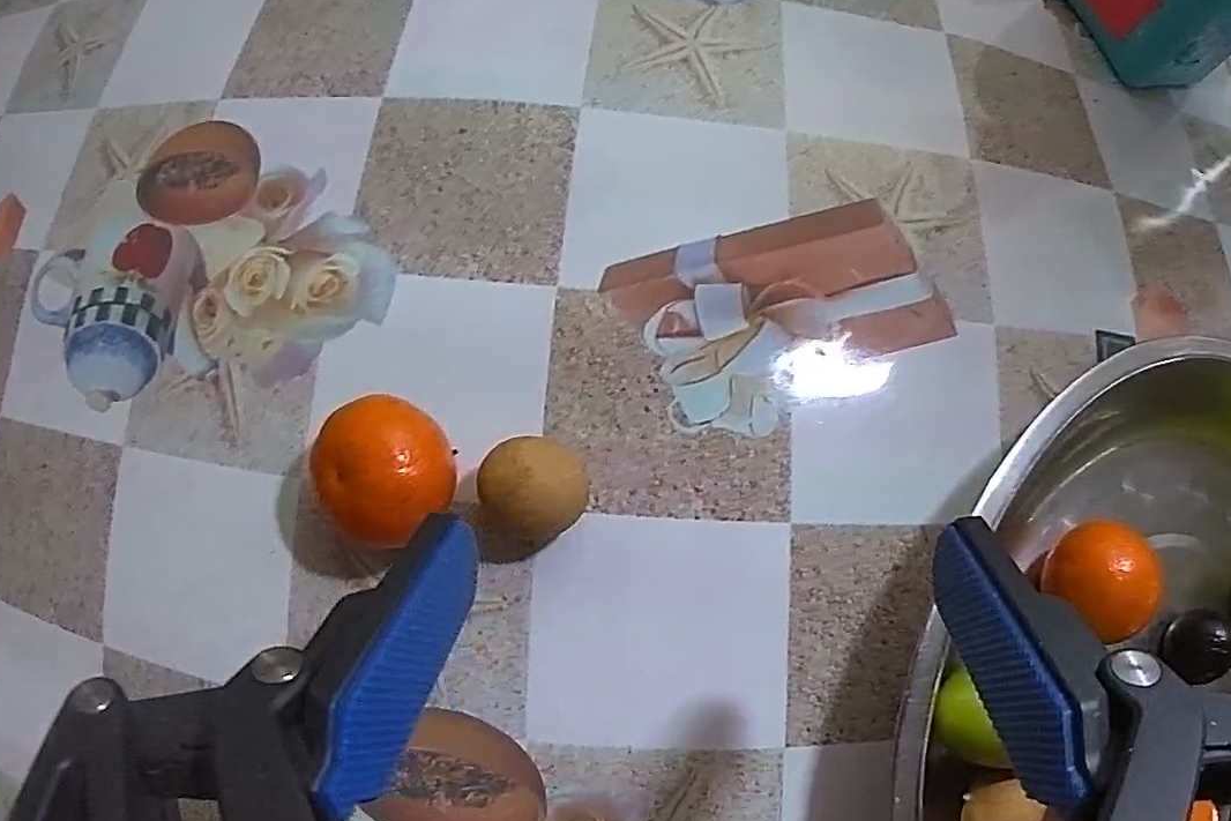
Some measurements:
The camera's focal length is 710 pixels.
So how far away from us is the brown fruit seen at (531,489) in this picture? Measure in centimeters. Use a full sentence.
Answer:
In camera coordinates, the brown fruit seen at (531,489) has a depth of 15.7 centimeters.
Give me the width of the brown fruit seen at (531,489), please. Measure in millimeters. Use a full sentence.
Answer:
The brown fruit seen at (531,489) measures 26 millimeters across.
